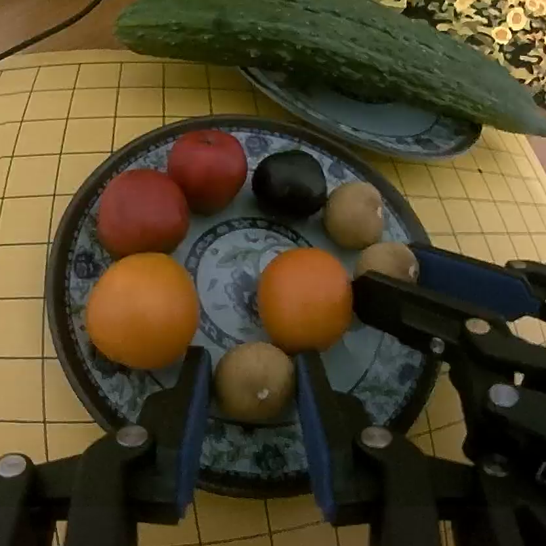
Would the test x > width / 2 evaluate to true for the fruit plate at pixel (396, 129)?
Yes

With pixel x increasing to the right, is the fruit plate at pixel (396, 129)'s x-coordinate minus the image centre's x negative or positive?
Positive

